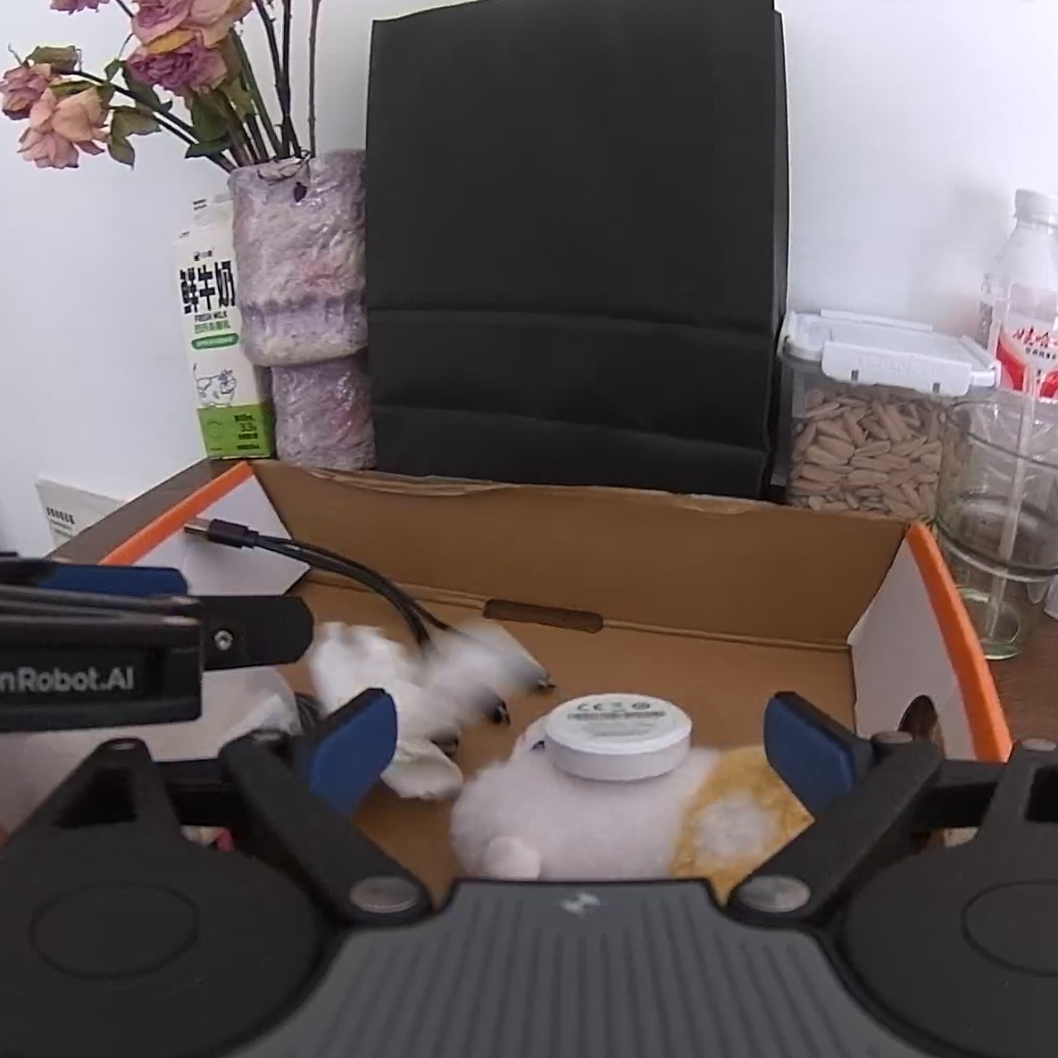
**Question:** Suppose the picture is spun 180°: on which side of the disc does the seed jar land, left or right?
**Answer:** left

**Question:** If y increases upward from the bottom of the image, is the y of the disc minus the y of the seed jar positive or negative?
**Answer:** negative

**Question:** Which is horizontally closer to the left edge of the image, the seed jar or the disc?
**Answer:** the disc

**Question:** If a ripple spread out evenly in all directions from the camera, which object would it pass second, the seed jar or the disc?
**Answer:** the seed jar

